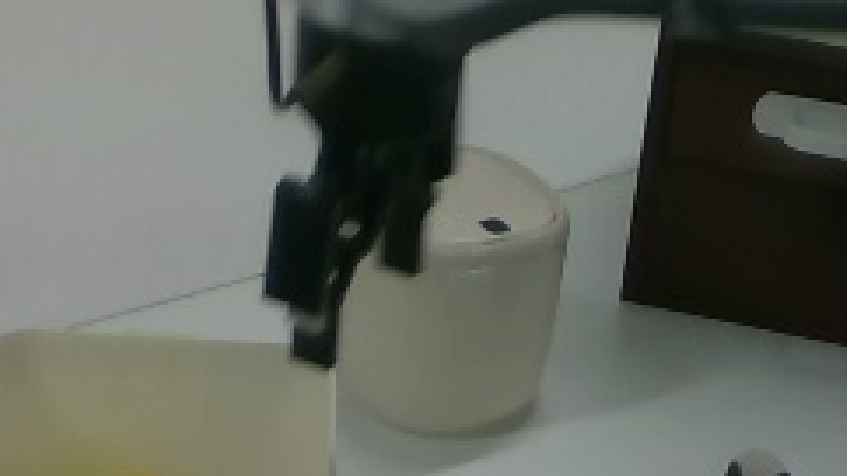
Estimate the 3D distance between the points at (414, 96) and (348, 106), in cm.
2.8
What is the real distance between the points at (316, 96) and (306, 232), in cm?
5.8
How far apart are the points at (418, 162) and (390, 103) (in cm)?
6.4
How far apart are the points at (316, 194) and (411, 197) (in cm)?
12.6
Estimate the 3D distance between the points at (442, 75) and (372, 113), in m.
0.034
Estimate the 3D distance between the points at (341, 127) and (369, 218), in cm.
4.7
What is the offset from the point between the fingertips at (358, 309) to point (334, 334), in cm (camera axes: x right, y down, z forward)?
-0.8, 1.3, -5.2
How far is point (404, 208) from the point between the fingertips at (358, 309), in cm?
5.4
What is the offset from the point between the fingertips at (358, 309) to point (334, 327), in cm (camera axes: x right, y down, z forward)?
-0.8, 1.0, -5.4
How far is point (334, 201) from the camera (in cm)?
89.6
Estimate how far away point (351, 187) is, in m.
0.917
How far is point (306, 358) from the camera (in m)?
0.962
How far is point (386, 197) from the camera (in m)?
0.935
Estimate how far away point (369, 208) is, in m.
0.933
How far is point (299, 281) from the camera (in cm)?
92.7
